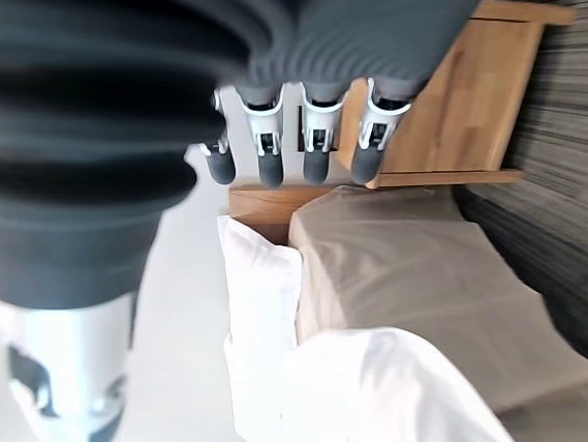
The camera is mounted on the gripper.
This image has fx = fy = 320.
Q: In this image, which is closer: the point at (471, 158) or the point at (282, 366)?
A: The point at (471, 158)
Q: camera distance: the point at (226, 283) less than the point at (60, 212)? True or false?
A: False
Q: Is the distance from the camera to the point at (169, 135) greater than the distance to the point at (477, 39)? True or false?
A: False
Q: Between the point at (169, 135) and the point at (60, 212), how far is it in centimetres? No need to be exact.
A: 3 centimeters
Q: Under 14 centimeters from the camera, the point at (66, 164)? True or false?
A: True
